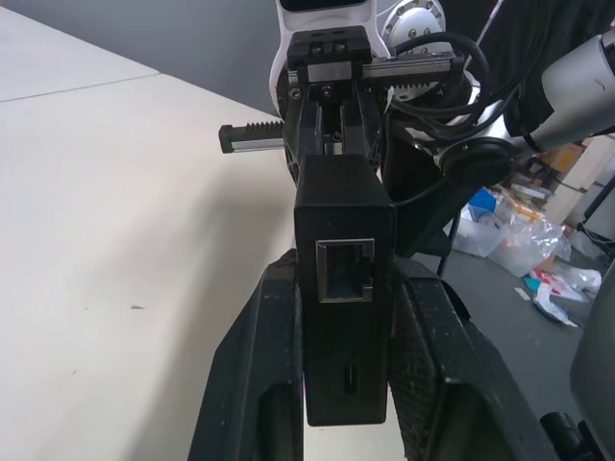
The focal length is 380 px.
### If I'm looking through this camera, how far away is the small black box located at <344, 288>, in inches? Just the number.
3.1

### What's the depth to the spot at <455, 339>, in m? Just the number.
0.062

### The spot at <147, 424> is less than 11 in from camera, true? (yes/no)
yes

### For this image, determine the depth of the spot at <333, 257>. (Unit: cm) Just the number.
7.8

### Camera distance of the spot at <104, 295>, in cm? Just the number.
19.0

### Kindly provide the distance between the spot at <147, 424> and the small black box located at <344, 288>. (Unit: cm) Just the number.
11.7

